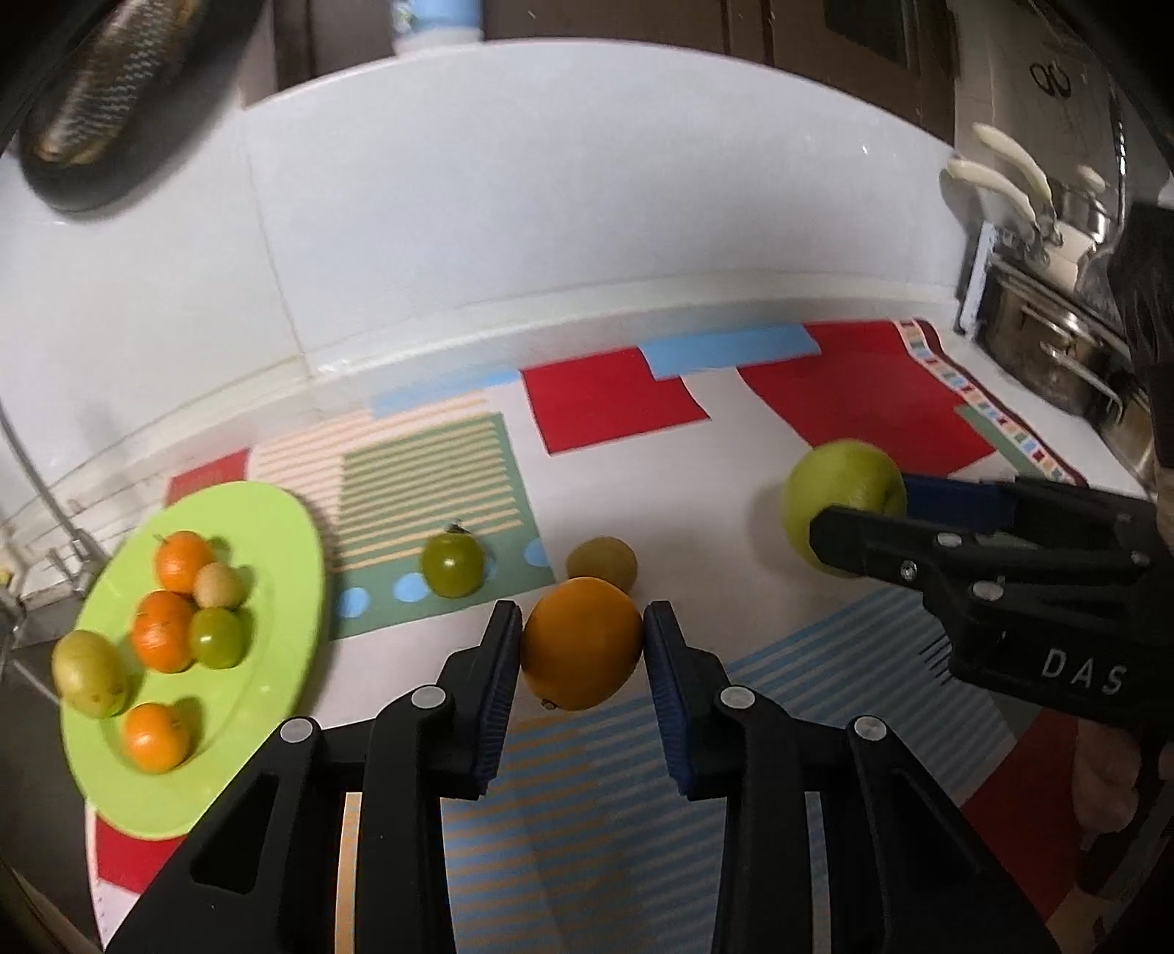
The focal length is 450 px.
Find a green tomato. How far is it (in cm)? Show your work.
Location: (454, 558)
Edge pixels: (436, 535), (470, 593)
Size in the image = √((470 − 436)² + (593 − 535)²) = 67 px
Real size ≈ 2.8 cm
Distance = focal length × real size / size in the image = 450 × 2.8 / 67 = 18.8 cm
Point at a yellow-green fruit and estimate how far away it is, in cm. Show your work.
Location: (605, 558)
Edge pixels: (571, 552), (637, 569)
Size in the image = √((637 − 571)² + (569 − 552)²) = 68 px
Real size ≈ 2.6 cm
Distance = focal length × real size / size in the image = 450 × 2.6 / 68 = 17.2 cm
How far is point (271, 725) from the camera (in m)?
0.123
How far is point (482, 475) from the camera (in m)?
0.240
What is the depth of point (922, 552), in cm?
8.8
